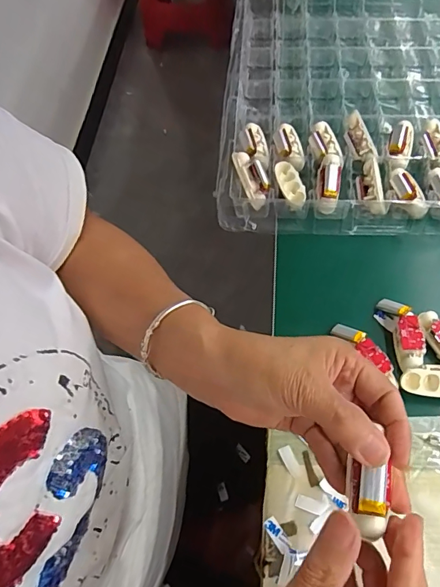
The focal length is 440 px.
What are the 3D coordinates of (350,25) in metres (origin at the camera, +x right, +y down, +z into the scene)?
(0.200, -0.390, 0.658)

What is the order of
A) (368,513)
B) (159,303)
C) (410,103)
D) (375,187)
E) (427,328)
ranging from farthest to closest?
(410,103)
(375,187)
(427,328)
(159,303)
(368,513)

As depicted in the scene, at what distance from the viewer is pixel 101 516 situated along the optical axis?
33.0 cm

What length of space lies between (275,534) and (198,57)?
199.3 centimetres

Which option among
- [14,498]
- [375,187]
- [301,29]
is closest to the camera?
[14,498]

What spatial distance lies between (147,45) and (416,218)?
190.8cm

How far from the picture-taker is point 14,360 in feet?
0.832

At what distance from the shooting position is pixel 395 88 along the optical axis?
1.913 ft

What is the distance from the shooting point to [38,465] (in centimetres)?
26.0

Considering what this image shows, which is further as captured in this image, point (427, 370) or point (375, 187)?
point (375, 187)

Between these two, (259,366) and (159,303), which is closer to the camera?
(259,366)

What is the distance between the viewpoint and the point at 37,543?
0.250 m

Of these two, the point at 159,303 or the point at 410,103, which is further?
the point at 410,103

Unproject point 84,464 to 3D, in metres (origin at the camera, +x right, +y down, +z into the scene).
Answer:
(-0.084, 0.113, 0.290)

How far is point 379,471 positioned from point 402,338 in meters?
0.194

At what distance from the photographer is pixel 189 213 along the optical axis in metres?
1.644

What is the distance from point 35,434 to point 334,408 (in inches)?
6.64

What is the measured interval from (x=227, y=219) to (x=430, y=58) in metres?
0.397

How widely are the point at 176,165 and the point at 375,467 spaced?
1627 mm

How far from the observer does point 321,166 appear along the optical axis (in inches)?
19.24

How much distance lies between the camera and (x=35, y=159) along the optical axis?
13.20 inches

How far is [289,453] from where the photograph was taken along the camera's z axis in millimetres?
354

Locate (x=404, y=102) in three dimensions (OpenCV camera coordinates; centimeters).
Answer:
(25.3, -25.2, 57.9)
